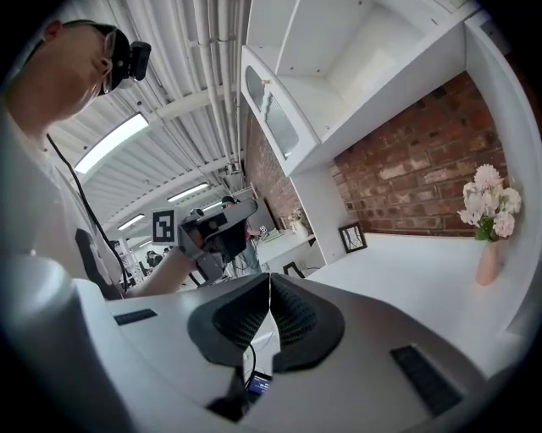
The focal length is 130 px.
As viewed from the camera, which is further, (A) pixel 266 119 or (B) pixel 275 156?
(B) pixel 275 156

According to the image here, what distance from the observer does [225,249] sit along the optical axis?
223mm

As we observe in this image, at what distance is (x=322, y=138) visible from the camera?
1.059ft

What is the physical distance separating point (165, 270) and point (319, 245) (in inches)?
24.34

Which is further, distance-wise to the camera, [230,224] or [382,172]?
[382,172]

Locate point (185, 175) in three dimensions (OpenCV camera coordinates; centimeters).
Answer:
(-221.9, -96.2, 294.8)

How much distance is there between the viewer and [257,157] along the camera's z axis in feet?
6.99

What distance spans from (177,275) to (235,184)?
3.90 meters

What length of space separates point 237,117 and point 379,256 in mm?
2116

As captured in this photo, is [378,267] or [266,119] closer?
[378,267]

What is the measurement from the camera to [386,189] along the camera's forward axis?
0.45 meters

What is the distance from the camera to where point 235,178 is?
3.74m

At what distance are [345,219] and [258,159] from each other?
1.79 meters

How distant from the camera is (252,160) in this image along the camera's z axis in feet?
8.08

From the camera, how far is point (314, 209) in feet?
2.02

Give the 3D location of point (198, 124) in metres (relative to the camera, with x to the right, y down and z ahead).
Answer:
(-1.225, -1.490, 1.769)

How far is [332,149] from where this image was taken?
1.409 ft

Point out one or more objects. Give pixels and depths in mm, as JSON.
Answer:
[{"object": "door", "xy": [275, 119], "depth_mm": 497}]
